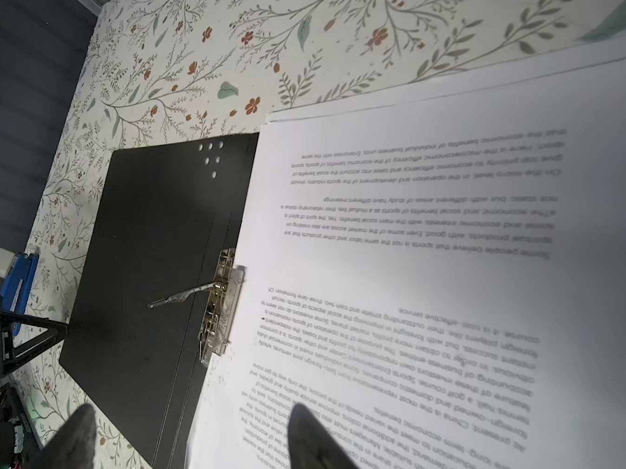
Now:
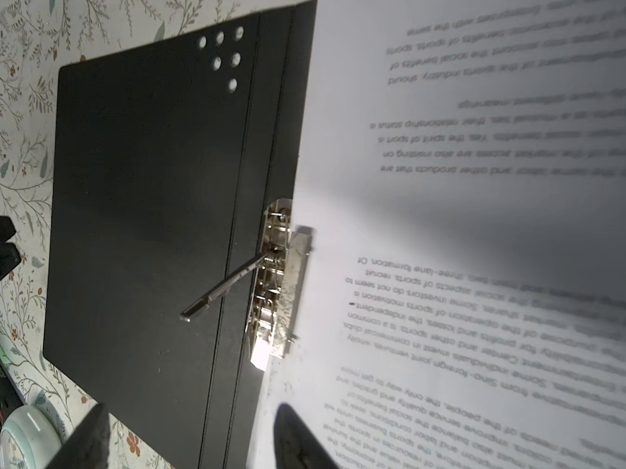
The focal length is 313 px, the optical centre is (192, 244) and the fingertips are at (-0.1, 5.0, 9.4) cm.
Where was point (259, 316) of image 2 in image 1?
[210, 328]
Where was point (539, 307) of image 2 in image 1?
[357, 321]
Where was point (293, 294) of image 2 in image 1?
[229, 310]
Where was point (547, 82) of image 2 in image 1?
[363, 191]
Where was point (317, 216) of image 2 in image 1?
[249, 259]
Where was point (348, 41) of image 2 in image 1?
[274, 156]
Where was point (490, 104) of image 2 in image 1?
[338, 200]
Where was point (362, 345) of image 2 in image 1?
[266, 347]
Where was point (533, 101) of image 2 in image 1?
[356, 200]
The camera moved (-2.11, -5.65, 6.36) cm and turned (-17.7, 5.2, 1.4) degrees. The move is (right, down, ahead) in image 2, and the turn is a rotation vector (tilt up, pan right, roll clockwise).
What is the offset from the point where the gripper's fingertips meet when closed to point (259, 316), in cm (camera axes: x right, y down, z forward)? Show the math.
Match in image 1: (210, 328)
Lens distortion: small
Corrected for the turn = (210, 328) rotated by (17.7, -5.2, -1.4) degrees = (182, 229)
Disparity in y = 229 - 316 = -87 px
Pixels from centre = 229 - 244 = -15 px
Depth = (focal length * move down - pixels from centre * move ahead) / disparity = (313 * (-5.65) - (-15) * 6.36) / (-87) = (-1768.45 - (-95.4)) / (-87) = -1673.05 / (-87) = 19.2 cm
Right of the camera ≈ 4.1 cm
Down from the camera ≈ 4.1 cm
Offset = (right, down, depth) - fingertips = (4.1, 4.1, 19.2) - (-0.1, 5.0, 9.4) = (4.2, -0.9, 9.8) cm
Between the fingers? no
